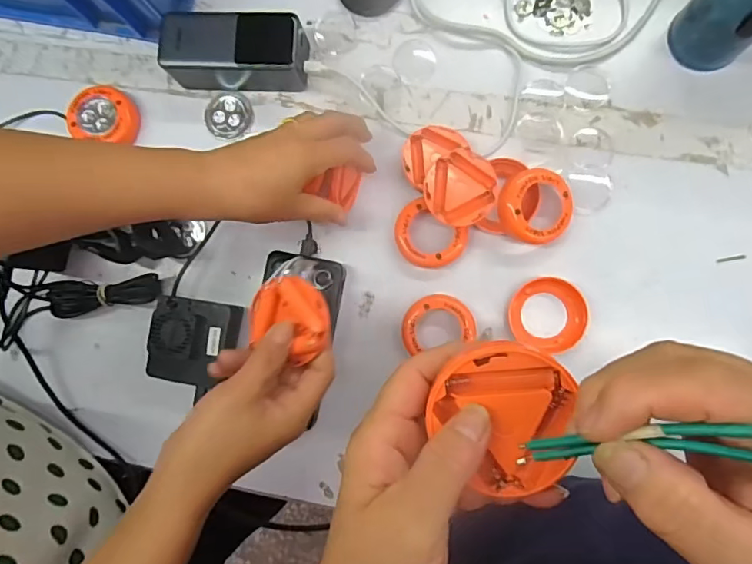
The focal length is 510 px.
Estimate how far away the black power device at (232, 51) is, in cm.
48.1
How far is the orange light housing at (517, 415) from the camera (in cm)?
22.5
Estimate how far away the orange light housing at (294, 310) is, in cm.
36.7
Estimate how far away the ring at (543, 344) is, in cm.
45.5
